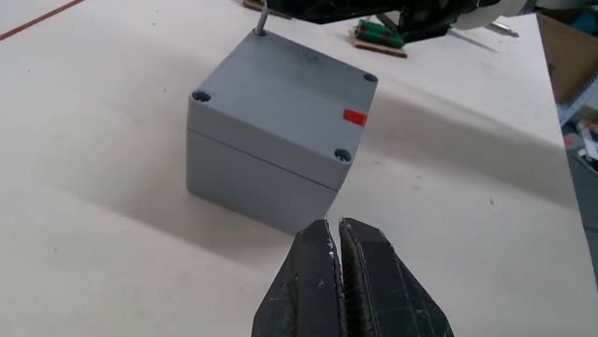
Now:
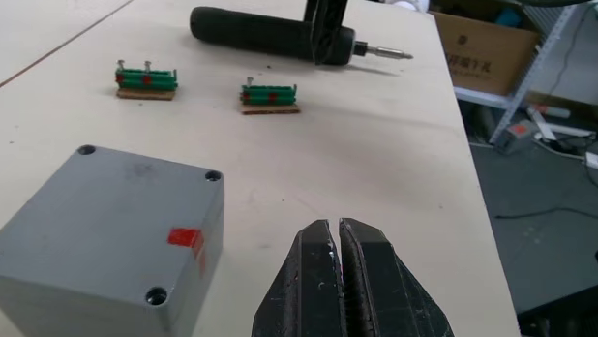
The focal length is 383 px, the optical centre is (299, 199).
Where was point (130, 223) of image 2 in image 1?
[309, 97]
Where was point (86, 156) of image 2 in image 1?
[260, 37]
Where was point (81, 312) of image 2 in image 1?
[266, 160]
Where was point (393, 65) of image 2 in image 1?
[493, 39]
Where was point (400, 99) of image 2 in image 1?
[496, 67]
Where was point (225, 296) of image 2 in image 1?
[349, 193]
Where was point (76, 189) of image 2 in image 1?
[260, 60]
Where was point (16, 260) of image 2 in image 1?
[224, 101]
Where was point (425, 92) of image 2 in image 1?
[520, 67]
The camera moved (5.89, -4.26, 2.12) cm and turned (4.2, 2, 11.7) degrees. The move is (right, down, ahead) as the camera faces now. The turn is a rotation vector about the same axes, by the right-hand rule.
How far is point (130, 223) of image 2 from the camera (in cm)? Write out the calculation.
In image 1: (309, 97)
Lens distortion: small
Without the rotation = (309, 97) rotated by (-4.2, -2, -11.7) degrees = (278, 128)
Shift in x = 278 − 130 = 148 px
Pixels from centre = 278 − 299 = -21 px
Depth = (focal length × move right − pixels from centre × move ahead) / shift = (383 × 5.89 − (-21) × 2.12) / 148 = (2255.87 − (-44.52)) / 148 = 2300.39 / 148 = 15.5 cm
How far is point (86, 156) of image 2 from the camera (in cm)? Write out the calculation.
In image 1: (260, 37)
Lens distortion: small
Without the rotation = (260, 37) rotated by (-4.2, -2, -11.7) degrees = (219, 80)
Shift in x = 219 − 86 = 133 px
Pixels from centre = 219 − 299 = -80 px
Depth = (focal length × move right − pixels from centre × move ahead) / shift = (383 × 5.89 − (-80) × 2.12) / 133 = (2255.87 − (-169.6)) / 133 = 2425.47 / 133 = 18.2 cm
